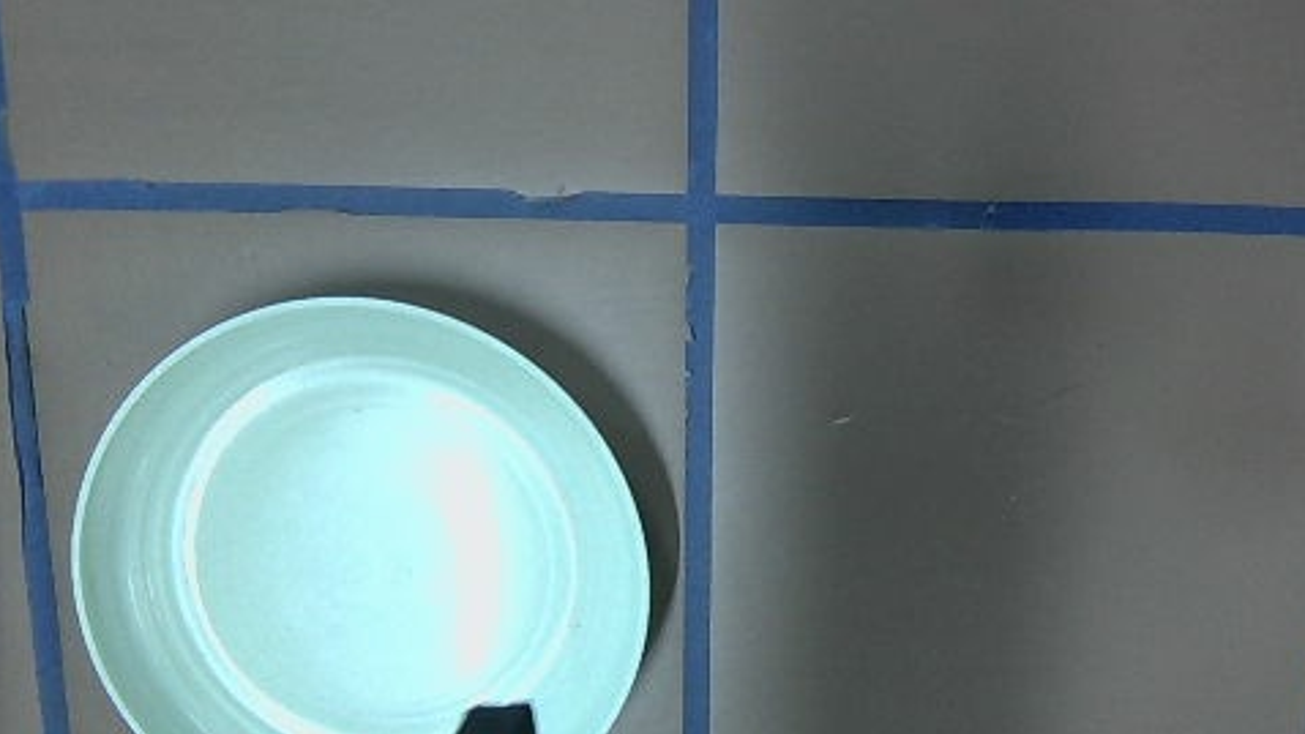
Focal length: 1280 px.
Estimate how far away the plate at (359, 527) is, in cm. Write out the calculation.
Real size ~ 19.3 cm
Opposite edges: (92, 653), (624, 479)
Apparent size = sqrt((624 - 92)**2 + (653 - 479)**2) = 560 px
Depth = focal length * real size / apparent size = 1280 * 19.3 / 560 = 44.1 cm
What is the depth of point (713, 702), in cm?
47.4
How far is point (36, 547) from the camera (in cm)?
45.7
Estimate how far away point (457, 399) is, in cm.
44.1
